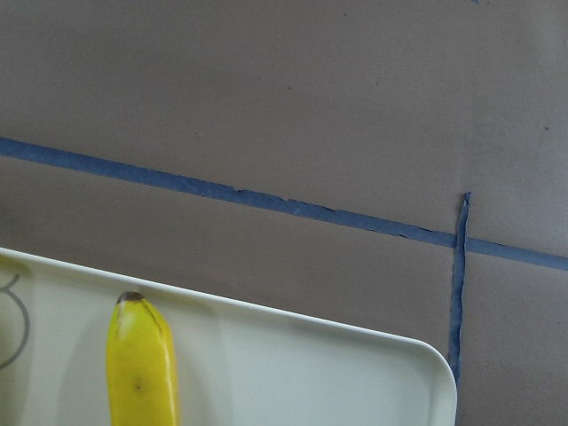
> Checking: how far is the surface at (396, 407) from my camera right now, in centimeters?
Approximately 25.7 cm.
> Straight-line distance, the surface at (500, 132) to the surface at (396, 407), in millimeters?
roughly 220 mm
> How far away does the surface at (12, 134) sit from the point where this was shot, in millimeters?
228 mm or so.
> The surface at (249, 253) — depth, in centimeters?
It's 25.2 cm away.
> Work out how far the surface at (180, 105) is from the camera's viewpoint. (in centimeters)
Estimated at 25.7 cm.
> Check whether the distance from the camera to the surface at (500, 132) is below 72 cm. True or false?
true
